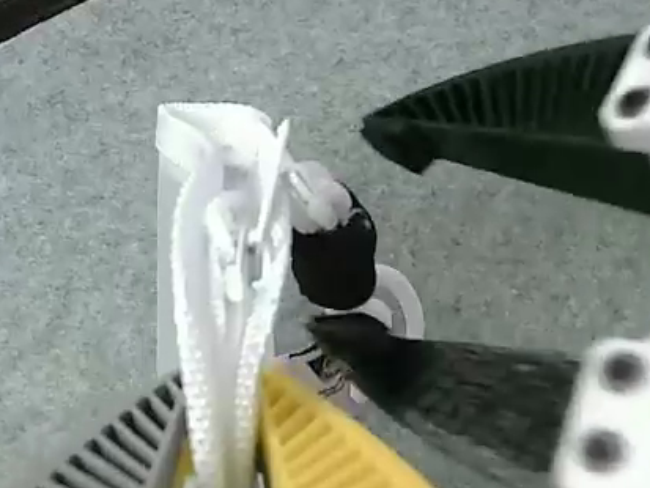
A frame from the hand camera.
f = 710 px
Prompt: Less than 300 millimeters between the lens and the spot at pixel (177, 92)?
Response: nope

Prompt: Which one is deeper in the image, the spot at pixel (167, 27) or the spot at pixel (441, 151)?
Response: the spot at pixel (167, 27)

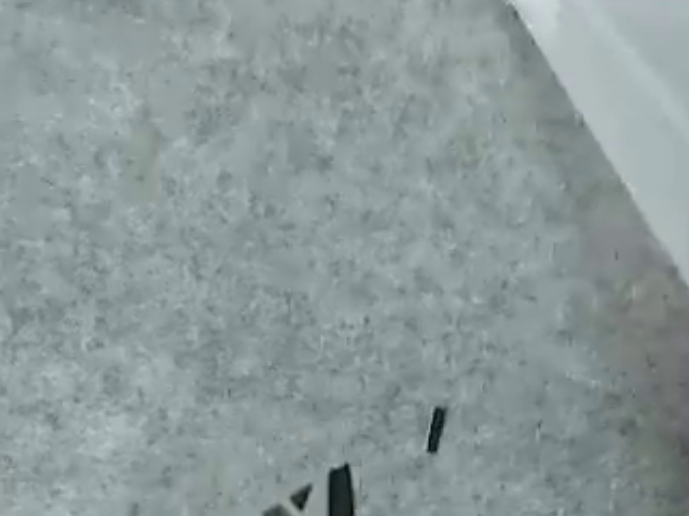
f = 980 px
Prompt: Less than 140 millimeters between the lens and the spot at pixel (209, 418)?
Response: nope

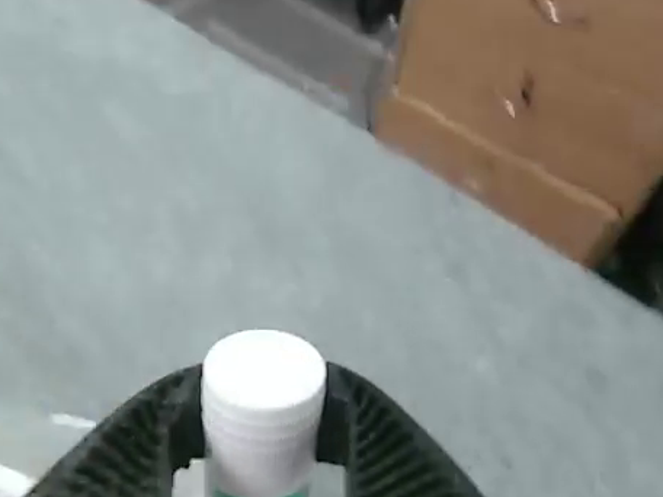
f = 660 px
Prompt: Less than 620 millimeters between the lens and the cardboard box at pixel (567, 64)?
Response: nope

